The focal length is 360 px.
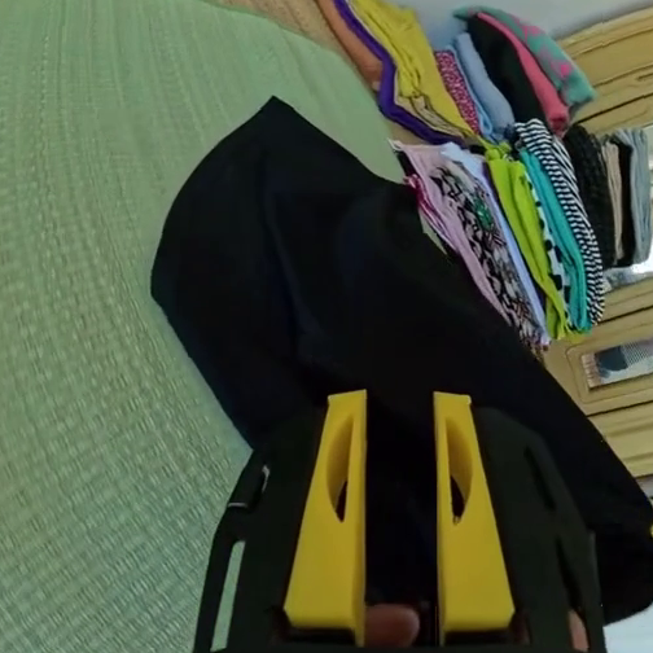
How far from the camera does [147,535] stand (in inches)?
8.44

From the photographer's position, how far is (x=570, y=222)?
0.597 m

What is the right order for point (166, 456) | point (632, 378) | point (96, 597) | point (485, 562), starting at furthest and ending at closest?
1. point (632, 378)
2. point (166, 456)
3. point (96, 597)
4. point (485, 562)

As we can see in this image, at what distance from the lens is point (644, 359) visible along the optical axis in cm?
120.2

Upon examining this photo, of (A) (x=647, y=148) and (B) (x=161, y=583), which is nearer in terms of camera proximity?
(B) (x=161, y=583)

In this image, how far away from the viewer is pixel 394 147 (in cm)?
72.1

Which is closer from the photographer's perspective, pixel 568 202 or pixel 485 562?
pixel 485 562

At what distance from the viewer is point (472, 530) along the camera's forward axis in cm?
6.4

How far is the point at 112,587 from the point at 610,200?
1364 mm

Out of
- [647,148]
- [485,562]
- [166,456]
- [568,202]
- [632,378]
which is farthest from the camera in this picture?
[632,378]

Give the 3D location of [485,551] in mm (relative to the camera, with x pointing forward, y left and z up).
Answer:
(59, -31, -45)

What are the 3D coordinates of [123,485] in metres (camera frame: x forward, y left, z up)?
(0.221, 0.146, -0.100)

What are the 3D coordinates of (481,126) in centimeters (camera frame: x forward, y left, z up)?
(101.1, -44.2, 65.0)

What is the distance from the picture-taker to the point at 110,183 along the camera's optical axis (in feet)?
0.970

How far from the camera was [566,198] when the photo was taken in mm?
594

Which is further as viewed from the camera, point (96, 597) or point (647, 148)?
point (647, 148)

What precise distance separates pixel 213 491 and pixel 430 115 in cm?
91.9

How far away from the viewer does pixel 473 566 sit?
5.7 cm

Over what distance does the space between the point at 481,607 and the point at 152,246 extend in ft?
1.098

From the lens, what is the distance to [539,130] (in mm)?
595

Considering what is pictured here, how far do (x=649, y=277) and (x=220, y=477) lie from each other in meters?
1.694

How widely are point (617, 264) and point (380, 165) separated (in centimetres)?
86.0

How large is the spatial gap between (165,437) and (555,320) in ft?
2.223
